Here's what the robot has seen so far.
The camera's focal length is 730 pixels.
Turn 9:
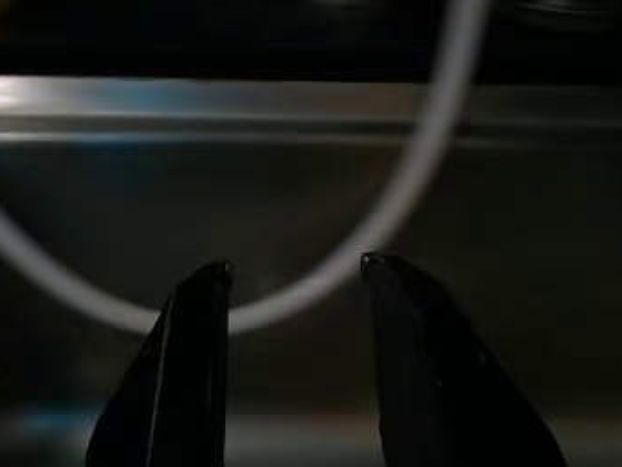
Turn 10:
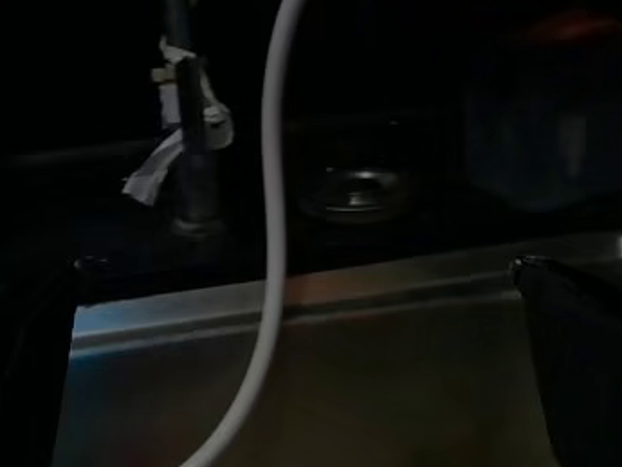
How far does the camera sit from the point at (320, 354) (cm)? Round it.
41
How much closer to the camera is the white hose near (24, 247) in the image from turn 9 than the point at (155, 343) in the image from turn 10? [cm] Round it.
10
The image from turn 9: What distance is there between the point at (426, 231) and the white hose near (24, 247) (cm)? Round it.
18
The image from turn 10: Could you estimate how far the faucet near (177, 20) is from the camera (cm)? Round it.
40
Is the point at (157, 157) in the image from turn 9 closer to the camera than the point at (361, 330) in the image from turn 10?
yes
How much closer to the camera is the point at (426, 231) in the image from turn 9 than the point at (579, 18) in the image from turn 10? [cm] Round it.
11
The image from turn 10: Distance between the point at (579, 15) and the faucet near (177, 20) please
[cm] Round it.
25
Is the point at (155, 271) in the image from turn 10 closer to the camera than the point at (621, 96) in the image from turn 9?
no
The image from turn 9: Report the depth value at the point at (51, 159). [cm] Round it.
30
